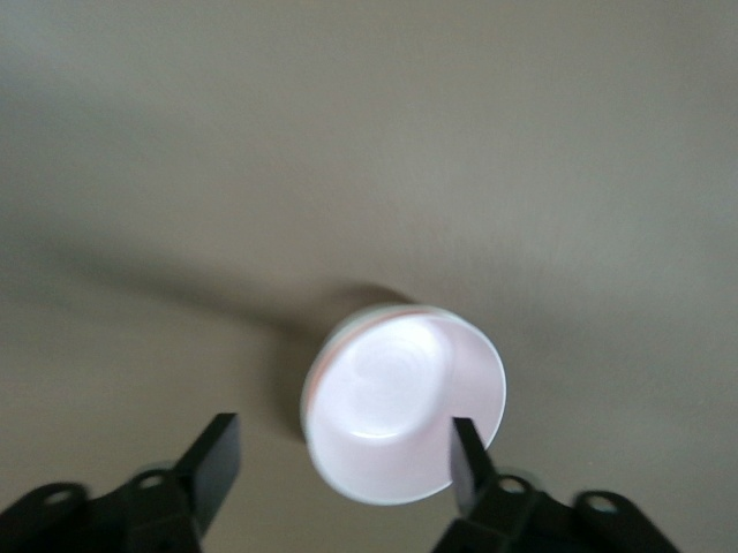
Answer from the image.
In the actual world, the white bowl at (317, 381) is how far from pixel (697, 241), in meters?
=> 0.281 meters.
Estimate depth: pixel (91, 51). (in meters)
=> 0.217 meters.
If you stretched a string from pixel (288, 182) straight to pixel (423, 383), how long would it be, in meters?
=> 0.142 meters.
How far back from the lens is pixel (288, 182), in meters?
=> 0.249 meters.
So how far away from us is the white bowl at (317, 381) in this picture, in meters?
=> 0.234 meters.
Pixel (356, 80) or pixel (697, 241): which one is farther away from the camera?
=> Pixel (697, 241).
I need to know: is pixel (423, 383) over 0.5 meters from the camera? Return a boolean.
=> False
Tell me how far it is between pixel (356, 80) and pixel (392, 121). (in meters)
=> 0.029 meters.
